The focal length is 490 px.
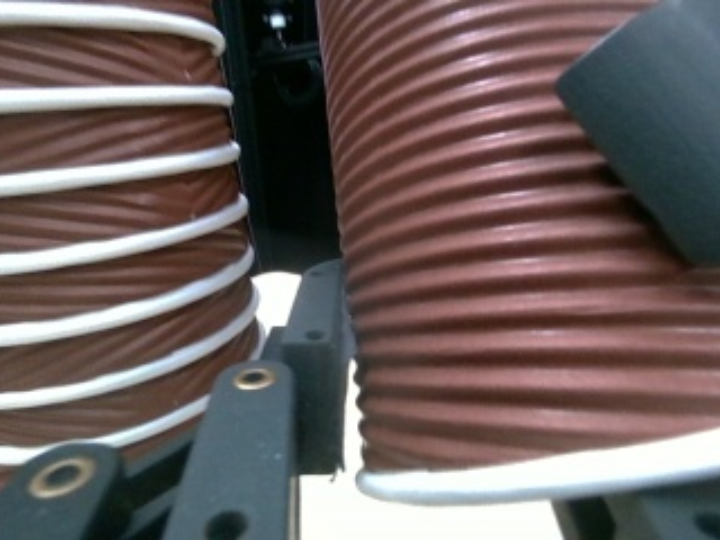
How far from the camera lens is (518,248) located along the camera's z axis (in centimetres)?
6.2

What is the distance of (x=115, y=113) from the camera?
0.331 ft

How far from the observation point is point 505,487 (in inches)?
2.56

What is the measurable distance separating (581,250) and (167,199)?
85 millimetres

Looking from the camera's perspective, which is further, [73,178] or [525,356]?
[73,178]

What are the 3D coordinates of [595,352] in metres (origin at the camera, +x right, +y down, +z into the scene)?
(0.031, 0.011, 0.063)

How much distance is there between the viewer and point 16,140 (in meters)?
0.09

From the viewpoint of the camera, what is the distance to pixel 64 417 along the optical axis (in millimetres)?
103

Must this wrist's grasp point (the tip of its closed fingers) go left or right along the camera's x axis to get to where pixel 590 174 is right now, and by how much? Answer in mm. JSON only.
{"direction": "right", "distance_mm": 21}

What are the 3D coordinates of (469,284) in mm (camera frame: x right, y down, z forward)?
(14, 2, 64)

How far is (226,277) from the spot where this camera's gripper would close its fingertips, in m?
0.04

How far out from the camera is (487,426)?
0.07 metres

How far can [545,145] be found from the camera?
0.06m

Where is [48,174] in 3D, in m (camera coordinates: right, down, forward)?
(-0.061, -0.019, 0.094)

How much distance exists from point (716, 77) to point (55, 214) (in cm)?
10.9

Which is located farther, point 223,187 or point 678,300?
point 223,187

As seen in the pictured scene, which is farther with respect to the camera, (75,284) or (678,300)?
(75,284)

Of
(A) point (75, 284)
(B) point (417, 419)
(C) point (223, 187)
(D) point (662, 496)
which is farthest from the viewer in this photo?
(C) point (223, 187)

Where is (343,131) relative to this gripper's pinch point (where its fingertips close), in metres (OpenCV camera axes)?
(-0.013, -0.030, -0.028)

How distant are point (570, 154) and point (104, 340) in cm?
9.6

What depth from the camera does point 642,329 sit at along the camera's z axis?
2.41 inches

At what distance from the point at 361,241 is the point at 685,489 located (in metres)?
0.05

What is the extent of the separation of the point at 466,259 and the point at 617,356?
0.074 feet

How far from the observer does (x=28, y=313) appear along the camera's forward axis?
0.317 feet

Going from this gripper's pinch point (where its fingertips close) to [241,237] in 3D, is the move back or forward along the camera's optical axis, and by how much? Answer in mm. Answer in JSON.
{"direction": "forward", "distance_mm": 19}

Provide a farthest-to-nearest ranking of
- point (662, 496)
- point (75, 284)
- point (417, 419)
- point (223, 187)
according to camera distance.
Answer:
1. point (223, 187)
2. point (75, 284)
3. point (417, 419)
4. point (662, 496)

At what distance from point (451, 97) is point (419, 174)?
11 mm
